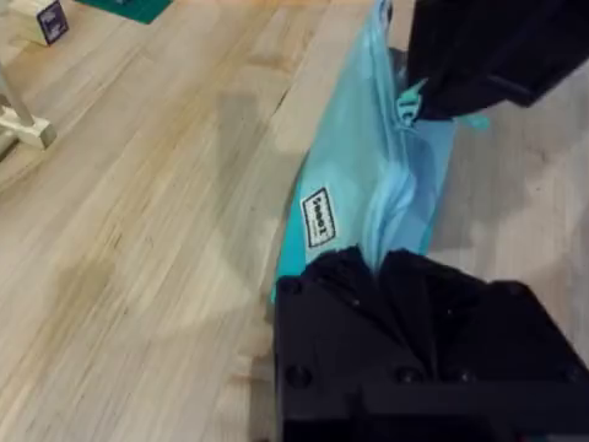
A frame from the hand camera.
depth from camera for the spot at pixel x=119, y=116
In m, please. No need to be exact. 0.34 m
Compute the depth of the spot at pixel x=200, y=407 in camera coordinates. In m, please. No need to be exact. 0.23 m
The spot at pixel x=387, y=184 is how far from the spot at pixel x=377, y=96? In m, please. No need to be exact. 0.05 m
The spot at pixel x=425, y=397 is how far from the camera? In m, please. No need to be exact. 0.09 m
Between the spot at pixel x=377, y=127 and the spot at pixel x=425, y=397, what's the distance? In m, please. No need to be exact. 0.15 m
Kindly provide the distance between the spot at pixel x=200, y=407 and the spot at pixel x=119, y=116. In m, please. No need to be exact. 0.23 m
